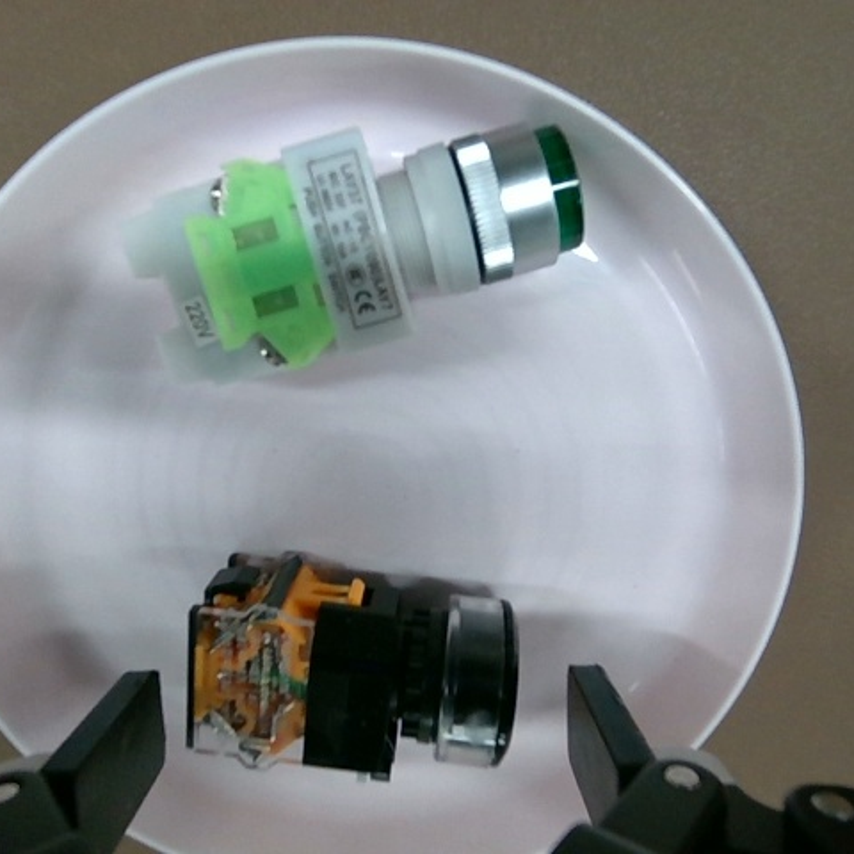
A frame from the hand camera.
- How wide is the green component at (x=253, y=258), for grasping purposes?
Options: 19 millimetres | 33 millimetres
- 19 millimetres
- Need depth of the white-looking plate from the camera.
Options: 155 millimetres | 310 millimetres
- 155 millimetres
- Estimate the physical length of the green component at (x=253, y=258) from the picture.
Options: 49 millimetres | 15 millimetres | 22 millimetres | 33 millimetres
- 33 millimetres
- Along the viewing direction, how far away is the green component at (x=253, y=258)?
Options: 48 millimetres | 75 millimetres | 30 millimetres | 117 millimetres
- 117 millimetres
